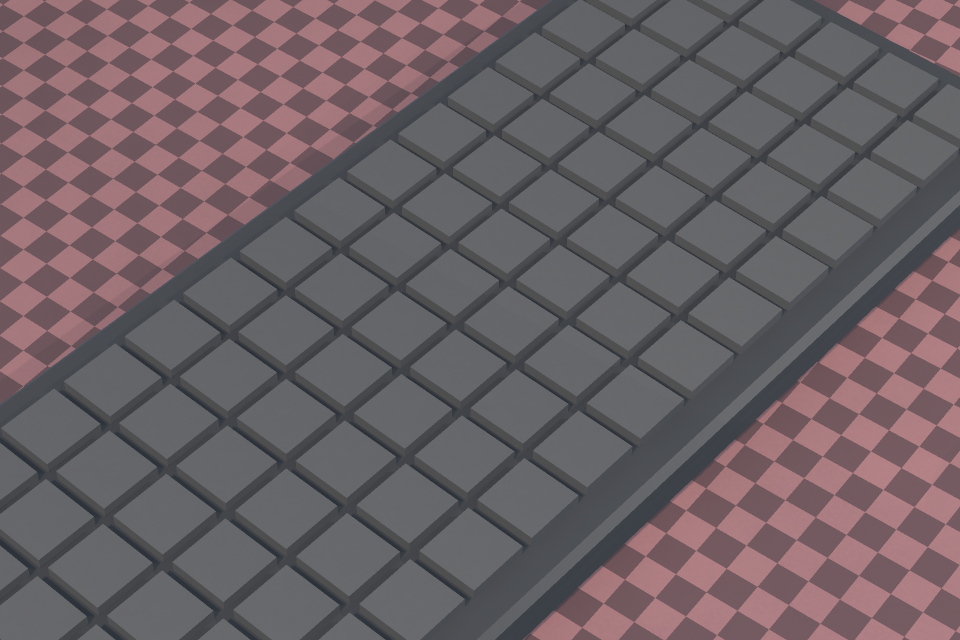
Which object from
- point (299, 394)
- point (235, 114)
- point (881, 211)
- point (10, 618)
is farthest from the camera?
point (235, 114)

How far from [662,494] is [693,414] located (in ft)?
0.069

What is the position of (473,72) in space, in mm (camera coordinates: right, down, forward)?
(-2, -66, 612)

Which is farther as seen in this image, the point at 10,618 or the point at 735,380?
the point at 735,380

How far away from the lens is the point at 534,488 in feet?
1.679

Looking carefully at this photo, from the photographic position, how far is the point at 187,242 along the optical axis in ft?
1.928

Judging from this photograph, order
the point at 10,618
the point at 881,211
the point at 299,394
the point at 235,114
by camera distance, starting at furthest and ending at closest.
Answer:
1. the point at 235,114
2. the point at 881,211
3. the point at 299,394
4. the point at 10,618

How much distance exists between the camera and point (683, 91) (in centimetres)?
60.2

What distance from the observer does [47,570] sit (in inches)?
19.67

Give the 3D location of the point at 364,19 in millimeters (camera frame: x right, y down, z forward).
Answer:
(-33, -85, 648)

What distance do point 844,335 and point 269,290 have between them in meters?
0.141

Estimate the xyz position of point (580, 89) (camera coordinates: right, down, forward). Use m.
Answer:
(0.026, -0.061, 0.603)

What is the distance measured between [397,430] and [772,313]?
0.096 metres

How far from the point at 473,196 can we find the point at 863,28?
4.99 inches

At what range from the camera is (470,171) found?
1.907ft

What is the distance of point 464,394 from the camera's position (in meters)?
0.531

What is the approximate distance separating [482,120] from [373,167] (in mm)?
34

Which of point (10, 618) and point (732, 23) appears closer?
point (10, 618)

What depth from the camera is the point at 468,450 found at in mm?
519

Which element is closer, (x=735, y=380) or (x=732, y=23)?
(x=735, y=380)

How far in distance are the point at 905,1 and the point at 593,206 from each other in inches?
5.42

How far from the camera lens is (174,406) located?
528 mm

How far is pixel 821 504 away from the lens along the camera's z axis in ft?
1.740
